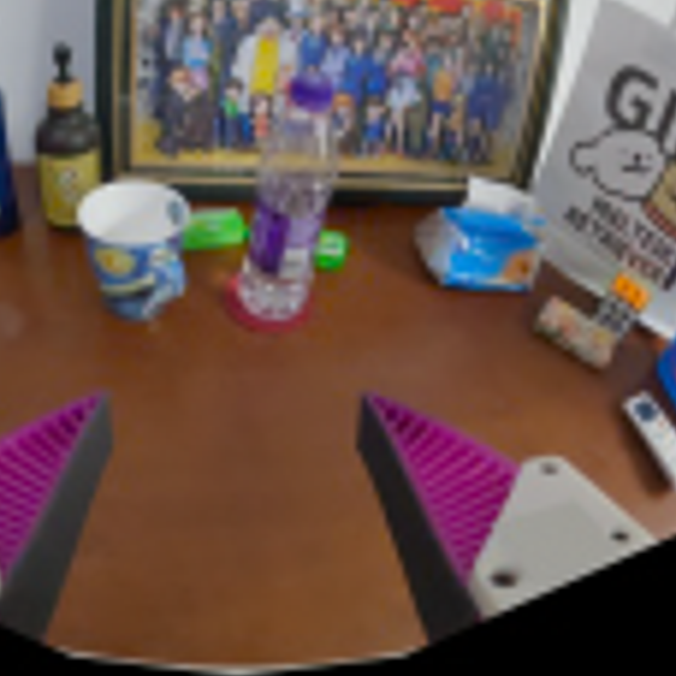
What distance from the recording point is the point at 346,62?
0.54m

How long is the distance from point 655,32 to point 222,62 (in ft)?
1.68

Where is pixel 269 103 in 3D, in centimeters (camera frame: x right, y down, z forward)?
(-7.3, -26.5, 54.3)

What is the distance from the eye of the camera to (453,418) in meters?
0.47

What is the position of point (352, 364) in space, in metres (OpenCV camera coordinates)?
(0.014, 0.025, 0.481)

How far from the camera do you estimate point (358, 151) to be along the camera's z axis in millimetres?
617

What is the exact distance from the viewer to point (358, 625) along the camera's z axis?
32.3 cm

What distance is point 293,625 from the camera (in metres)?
0.31

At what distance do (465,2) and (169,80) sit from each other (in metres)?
0.38

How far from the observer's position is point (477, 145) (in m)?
0.67

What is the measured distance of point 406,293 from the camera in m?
0.56

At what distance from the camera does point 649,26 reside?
427mm

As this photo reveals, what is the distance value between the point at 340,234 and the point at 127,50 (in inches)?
12.84

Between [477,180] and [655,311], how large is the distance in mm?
314

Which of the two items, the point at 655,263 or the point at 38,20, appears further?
the point at 655,263

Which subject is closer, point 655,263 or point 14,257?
point 14,257

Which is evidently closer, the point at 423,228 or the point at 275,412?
the point at 275,412
